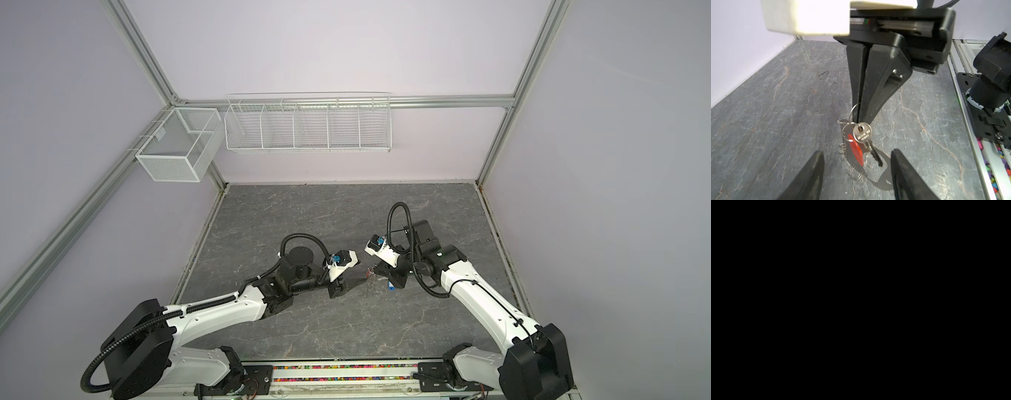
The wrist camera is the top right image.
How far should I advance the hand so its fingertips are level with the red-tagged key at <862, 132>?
2.7 centimetres
